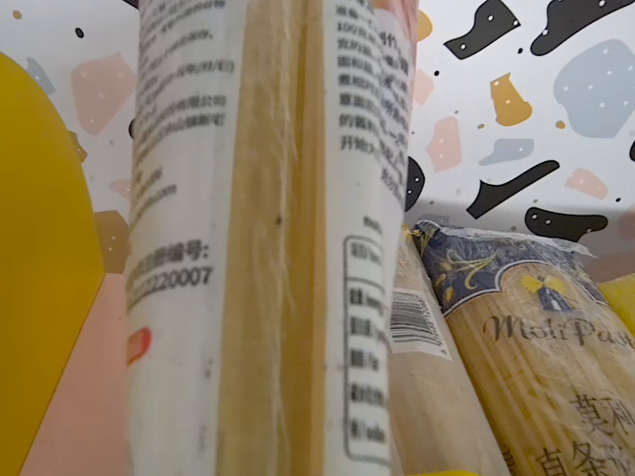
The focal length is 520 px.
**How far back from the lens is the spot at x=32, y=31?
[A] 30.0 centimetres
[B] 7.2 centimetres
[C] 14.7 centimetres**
[A]

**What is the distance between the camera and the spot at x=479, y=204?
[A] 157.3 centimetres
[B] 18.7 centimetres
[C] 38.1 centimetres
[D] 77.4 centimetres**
[C]

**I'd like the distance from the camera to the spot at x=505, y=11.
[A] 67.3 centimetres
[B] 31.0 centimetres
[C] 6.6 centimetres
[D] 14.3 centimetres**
[B]

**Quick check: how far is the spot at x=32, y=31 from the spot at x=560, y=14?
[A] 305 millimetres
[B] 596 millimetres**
[A]

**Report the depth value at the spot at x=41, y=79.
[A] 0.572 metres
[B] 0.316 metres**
[B]

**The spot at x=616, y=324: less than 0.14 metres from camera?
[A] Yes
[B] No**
[B]

